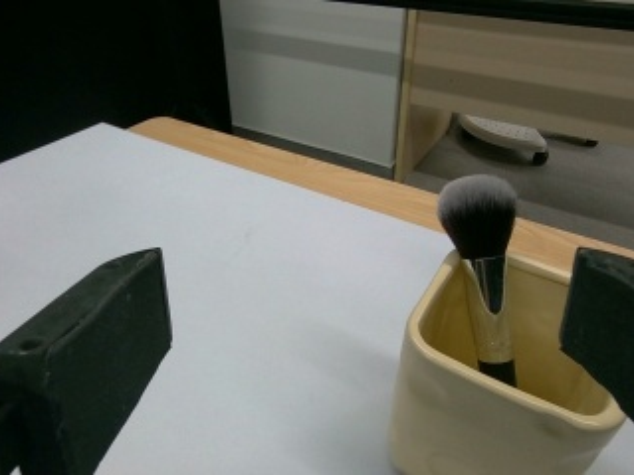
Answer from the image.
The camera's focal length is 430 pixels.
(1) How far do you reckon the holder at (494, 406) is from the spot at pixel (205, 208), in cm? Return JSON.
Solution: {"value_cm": 35.0}
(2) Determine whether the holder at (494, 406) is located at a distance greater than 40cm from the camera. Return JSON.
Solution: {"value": false}
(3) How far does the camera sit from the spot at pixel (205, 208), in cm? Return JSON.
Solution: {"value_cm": 44.1}
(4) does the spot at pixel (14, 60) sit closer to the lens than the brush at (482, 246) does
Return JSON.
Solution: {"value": false}
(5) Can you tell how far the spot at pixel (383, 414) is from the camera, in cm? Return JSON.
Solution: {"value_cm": 25.7}
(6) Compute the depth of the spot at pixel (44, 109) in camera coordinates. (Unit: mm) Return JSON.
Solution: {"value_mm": 1174}
